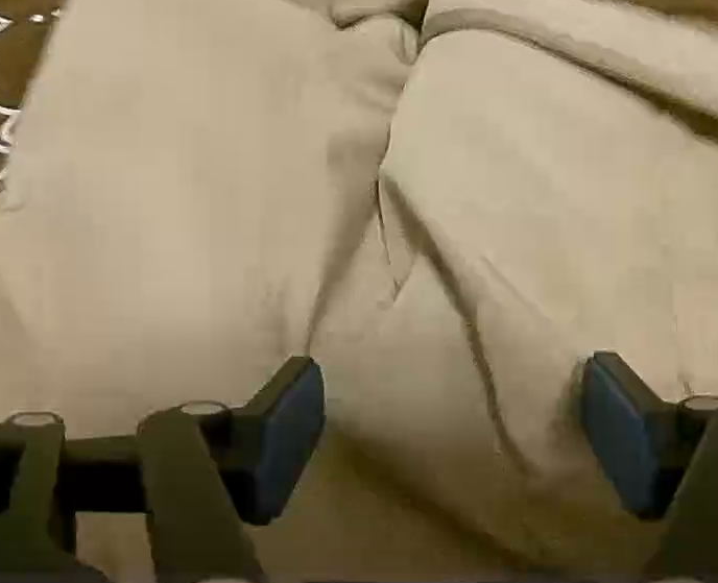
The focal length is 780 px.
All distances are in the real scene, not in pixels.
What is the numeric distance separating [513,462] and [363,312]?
0.05 metres

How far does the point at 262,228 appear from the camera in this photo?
18.7 cm

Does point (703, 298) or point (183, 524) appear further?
point (703, 298)

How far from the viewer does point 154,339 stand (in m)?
0.17

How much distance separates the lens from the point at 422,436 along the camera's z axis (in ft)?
0.51

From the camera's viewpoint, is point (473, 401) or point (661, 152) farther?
point (661, 152)

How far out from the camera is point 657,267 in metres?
0.17

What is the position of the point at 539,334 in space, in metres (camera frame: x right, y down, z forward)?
(0.036, 0.009, 0.154)

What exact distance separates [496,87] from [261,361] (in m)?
0.09

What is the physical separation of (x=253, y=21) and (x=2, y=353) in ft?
0.43

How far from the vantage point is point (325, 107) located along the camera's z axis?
0.21 metres

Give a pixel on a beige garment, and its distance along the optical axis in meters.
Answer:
(549,195), 0.175 meters

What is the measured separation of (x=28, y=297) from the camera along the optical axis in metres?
0.18

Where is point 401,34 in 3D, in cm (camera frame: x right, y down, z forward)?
(1.2, -7.5, 21.8)

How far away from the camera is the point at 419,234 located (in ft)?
0.56

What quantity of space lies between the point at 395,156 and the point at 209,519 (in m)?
0.12

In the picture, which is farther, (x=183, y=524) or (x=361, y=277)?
(x=361, y=277)

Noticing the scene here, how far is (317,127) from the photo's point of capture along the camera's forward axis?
0.667 ft
